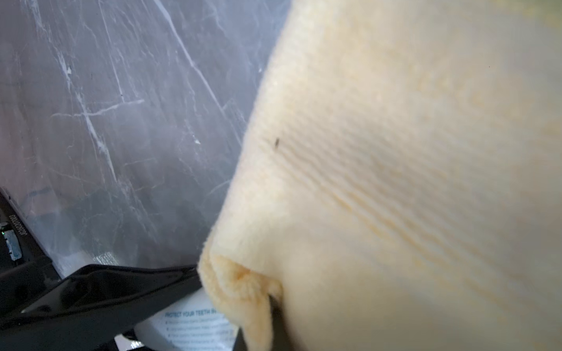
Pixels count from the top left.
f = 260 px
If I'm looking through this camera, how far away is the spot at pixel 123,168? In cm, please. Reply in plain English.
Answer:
From where the picture was taken, the spot at pixel 123,168 is about 16.7 cm away.
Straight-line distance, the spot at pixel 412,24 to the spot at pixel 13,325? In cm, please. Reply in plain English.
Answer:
Taking depth into account, the spot at pixel 412,24 and the spot at pixel 13,325 are 15.1 cm apart.
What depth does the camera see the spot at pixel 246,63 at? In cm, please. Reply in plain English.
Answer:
Measured from the camera, the spot at pixel 246,63 is 10.7 cm away.
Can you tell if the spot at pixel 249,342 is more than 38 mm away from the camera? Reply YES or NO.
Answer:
YES
